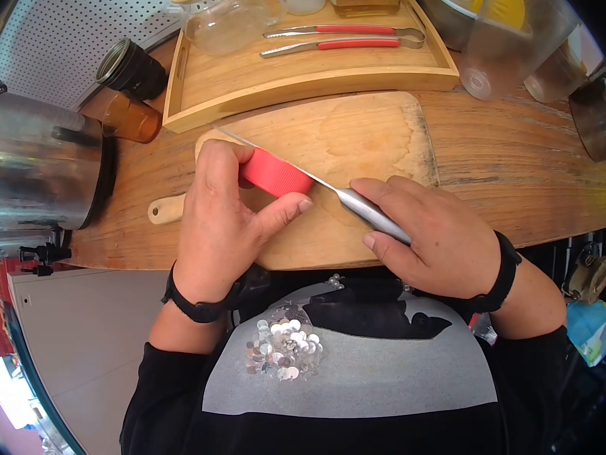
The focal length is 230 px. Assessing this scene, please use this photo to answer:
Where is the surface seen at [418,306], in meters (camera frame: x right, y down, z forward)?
(0.111, 0.075, 0.195)

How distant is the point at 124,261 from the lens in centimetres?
31.3

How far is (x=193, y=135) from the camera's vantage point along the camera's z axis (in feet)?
0.92

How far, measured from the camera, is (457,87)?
0.696 feet

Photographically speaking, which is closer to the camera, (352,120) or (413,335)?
(413,335)

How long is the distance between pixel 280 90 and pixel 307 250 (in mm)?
179

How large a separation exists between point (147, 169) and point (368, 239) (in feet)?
1.09

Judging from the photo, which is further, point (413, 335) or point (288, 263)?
point (288, 263)

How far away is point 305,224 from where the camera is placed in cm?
23.7

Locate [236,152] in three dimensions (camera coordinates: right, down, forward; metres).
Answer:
(-0.050, -0.057, 0.168)

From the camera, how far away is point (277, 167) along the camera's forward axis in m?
0.19

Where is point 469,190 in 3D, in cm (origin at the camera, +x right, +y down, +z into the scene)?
(19.3, -4.3, 21.7)

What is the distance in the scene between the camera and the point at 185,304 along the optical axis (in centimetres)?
18.4

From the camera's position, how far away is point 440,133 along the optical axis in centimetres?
22.2

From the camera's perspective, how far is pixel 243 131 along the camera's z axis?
9.86 inches

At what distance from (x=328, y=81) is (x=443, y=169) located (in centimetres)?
15.9

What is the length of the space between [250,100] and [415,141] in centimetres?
19.0

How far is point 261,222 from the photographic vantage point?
0.586ft

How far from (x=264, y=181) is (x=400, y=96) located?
180 millimetres

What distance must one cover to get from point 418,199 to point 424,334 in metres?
0.11
